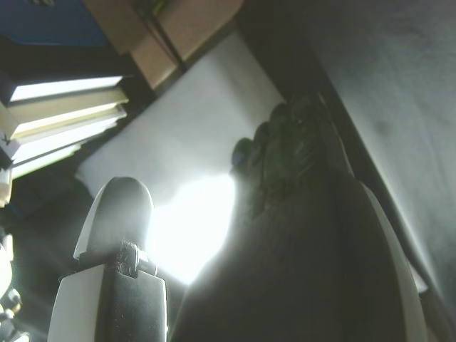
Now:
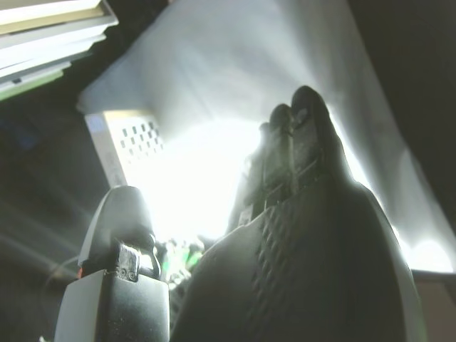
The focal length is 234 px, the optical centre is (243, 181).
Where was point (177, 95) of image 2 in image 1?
[163, 160]
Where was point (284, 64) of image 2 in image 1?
[237, 134]
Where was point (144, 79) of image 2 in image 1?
[137, 150]
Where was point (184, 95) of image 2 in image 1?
[168, 160]
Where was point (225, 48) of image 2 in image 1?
[197, 127]
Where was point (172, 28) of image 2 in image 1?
[159, 116]
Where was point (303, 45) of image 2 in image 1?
[248, 122]
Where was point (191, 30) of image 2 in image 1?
[172, 116]
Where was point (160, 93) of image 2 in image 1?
[149, 160]
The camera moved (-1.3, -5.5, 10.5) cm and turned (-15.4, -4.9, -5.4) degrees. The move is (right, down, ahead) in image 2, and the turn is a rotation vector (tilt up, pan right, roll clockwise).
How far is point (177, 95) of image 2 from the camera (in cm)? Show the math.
Same point in image 1: (163, 160)
Lens distortion: small
With the camera's turn undone = (163, 160) rotated by (15.4, 4.9, 5.4) degrees = (186, 88)
Shift in x = 186 - 177 = 9 px, too small to triangulate
Depth by eye ≈ 37.4 cm
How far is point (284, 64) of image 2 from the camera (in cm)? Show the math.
Same point in image 1: (237, 134)
Lens distortion: small
With the camera's turn undone = (237, 134) rotated by (15.4, 4.9, 5.4) degrees = (266, 63)
Shift in x = 266 - 284 = -18 px
Pixels from centre = 266 - 243 = 23 px
Depth = (focal length × move right - pixels from centre × move ahead) / shift = (234 × (-1.3) - 23 × 10.5) / (-18) = (-304.2 - 241.5) / (-18) = -545.7 / (-18) = 30.3 cm
